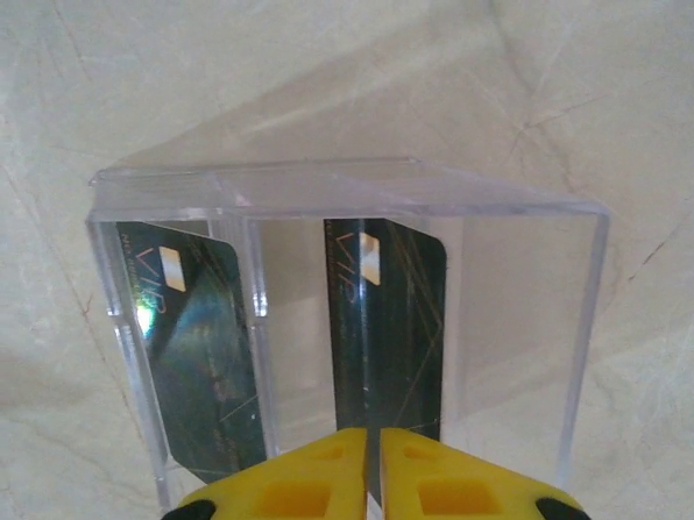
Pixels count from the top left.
Taken left-right from the claw, the dark credit card at pixel (x=184, y=278) is located 4.6 centimetres to the left.
To be level with the dark credit card at pixel (x=184, y=278), the gripper must still advance 3.1 centimetres.
